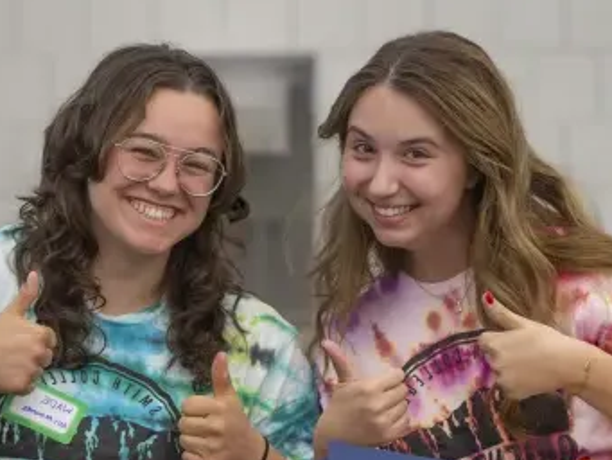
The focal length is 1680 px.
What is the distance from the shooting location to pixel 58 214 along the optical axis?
225 centimetres

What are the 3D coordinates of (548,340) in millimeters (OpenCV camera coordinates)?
(290, 132, 2012)

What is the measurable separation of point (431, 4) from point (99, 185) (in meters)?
4.15

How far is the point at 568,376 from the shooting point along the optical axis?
2019 mm

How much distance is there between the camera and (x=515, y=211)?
2259 millimetres

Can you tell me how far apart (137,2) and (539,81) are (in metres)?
1.51

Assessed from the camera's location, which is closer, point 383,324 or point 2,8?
point 383,324

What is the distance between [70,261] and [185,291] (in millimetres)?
163

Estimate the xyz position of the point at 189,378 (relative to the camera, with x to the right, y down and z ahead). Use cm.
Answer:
(-15, 20, 221)

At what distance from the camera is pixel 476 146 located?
223cm

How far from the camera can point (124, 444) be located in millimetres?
2138

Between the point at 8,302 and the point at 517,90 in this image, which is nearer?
the point at 8,302

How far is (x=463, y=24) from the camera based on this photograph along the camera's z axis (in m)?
6.24

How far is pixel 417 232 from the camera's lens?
226 centimetres

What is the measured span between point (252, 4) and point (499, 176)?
4058mm

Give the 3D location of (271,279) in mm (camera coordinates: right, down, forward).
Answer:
(-128, 185, 6278)

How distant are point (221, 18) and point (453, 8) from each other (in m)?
0.86

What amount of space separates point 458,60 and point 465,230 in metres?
0.25

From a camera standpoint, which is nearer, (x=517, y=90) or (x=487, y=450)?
(x=487, y=450)

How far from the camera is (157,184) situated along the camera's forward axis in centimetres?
219

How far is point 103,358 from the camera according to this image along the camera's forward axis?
219 cm
